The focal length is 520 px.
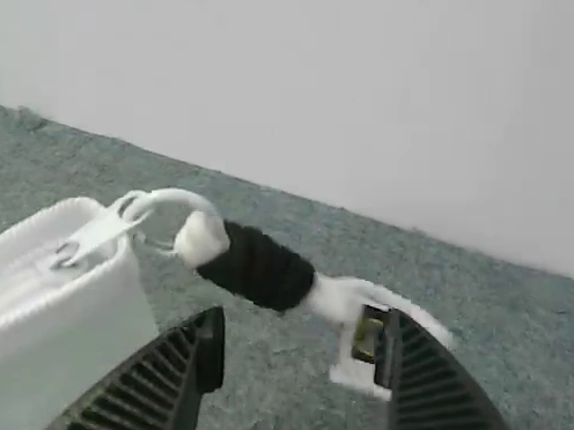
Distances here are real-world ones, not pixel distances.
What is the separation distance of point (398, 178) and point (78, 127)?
0.323 metres

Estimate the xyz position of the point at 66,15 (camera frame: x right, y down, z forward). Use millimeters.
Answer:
(-194, -175, 456)

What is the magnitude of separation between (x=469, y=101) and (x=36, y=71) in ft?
1.306

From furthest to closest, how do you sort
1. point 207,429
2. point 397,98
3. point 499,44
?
point 397,98
point 499,44
point 207,429

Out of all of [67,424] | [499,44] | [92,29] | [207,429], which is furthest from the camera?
[92,29]

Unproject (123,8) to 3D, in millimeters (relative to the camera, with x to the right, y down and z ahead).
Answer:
(-136, -172, 433)

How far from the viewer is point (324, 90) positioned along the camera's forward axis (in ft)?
1.361

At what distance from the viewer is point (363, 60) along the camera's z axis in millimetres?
390

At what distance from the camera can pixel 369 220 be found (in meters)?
0.466

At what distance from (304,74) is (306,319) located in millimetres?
190

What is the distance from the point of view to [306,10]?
1.259 ft

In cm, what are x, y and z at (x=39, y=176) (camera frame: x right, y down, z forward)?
(-22.2, -3.5, 46.6)

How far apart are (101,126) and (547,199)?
0.407 metres

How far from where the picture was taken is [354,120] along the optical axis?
42.1cm

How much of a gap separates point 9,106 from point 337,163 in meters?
0.353

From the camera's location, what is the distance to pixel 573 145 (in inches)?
14.82

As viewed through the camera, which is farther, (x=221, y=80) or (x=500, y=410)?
(x=221, y=80)

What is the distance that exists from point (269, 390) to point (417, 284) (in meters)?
0.151

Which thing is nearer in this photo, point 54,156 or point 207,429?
point 207,429

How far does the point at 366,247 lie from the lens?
44.0 cm

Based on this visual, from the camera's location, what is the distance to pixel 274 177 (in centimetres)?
48.1

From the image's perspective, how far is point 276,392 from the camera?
1.094ft

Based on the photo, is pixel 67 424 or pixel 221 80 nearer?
pixel 67 424
